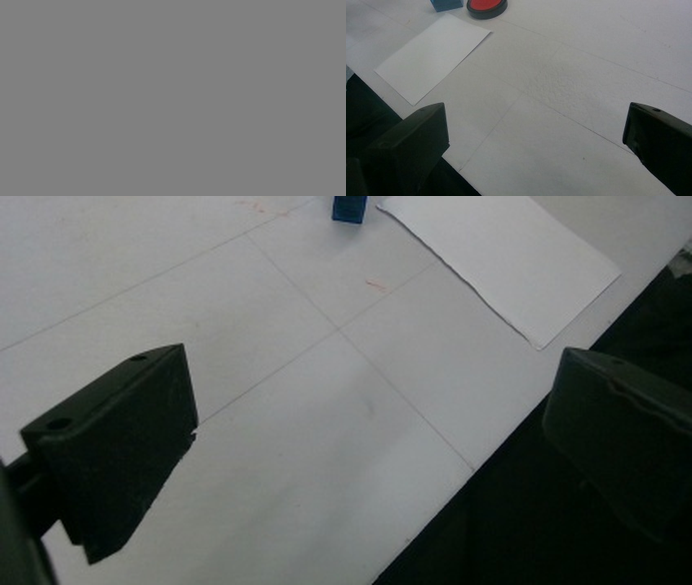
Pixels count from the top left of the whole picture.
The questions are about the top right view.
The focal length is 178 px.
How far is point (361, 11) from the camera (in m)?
0.352
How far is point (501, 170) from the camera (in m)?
0.167
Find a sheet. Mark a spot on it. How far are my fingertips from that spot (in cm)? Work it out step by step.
Where the fingertips would meet: pixel (532, 108), depth ≈ 11.2 cm
Sheet: pixel (431, 55), depth ≈ 26.1 cm
Ahead = object depth - fingertip depth = 26.1 - 11.2 = 14.9 cm
Right of the fingertips ≈ -13.8 cm
Down from the fingertips ≈ -6.9 cm
Straight-line distance = sqrt(ahead^2 + right^2 + down^2) = sqrt(14.9^2 + (-13.8)^2 + (-6.9)^2) = 21.4 cm
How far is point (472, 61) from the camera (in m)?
0.243
